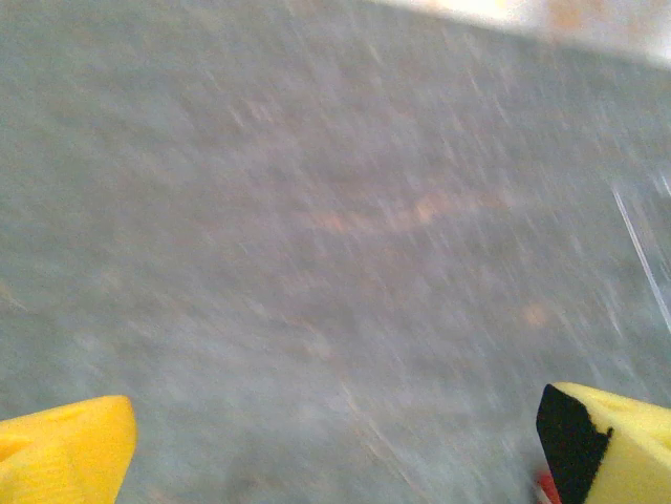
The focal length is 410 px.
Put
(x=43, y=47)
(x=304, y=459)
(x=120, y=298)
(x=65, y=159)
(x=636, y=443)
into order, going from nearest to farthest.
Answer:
(x=636, y=443) → (x=304, y=459) → (x=120, y=298) → (x=65, y=159) → (x=43, y=47)

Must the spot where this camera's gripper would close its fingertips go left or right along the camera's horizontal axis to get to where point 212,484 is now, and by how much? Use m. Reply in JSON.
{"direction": "left", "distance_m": 0.069}

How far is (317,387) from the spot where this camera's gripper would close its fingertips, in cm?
17.9

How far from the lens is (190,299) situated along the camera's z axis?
285 mm

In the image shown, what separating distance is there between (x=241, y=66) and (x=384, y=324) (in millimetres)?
285

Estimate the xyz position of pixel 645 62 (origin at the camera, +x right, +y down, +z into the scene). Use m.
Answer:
(0.346, -0.209, 0.450)

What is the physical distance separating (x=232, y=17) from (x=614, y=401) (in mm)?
477

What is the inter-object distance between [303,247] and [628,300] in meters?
0.250

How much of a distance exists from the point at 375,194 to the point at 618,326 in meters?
0.205

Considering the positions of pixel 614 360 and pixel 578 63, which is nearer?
pixel 614 360

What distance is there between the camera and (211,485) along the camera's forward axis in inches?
9.24

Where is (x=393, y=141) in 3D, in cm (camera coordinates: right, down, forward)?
(5.7, -10.0, 36.8)

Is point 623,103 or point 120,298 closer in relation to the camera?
point 120,298

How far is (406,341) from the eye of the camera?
11.14 inches

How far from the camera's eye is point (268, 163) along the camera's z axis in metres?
0.346

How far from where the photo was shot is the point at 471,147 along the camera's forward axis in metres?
0.372

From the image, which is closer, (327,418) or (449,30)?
(327,418)

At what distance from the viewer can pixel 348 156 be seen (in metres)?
0.356

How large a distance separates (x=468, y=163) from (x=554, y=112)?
121mm

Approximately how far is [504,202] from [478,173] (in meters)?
0.034

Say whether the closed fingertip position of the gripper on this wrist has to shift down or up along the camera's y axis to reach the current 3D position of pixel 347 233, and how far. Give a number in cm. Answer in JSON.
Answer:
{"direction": "up", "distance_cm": 5.0}

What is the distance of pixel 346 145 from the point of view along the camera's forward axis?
36.1cm

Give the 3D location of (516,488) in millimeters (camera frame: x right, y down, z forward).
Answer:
(112, 142, 246)

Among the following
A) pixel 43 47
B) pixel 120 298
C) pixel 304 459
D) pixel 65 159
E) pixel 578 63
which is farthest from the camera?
pixel 578 63

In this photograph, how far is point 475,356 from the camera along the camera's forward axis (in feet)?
0.925

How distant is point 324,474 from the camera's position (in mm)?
242

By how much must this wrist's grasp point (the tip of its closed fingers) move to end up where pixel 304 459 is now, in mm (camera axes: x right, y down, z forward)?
(-17, 88, 151)
